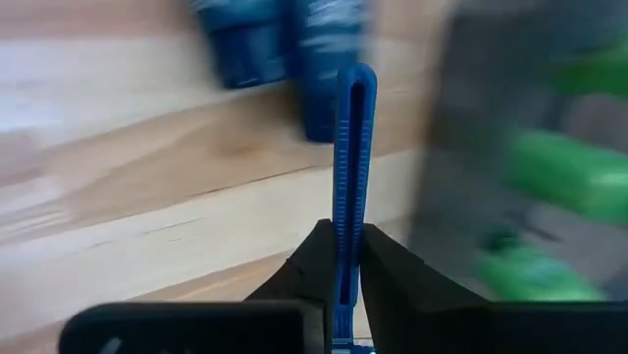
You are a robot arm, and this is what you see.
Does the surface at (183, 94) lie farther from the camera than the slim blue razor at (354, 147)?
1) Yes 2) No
1
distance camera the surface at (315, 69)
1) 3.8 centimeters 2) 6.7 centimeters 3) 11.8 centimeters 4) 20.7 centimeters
3
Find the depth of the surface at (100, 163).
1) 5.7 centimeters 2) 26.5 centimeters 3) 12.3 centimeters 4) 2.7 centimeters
3
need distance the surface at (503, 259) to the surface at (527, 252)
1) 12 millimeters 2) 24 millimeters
1
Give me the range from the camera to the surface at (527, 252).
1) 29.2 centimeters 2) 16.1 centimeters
2
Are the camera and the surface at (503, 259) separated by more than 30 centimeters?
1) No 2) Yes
1
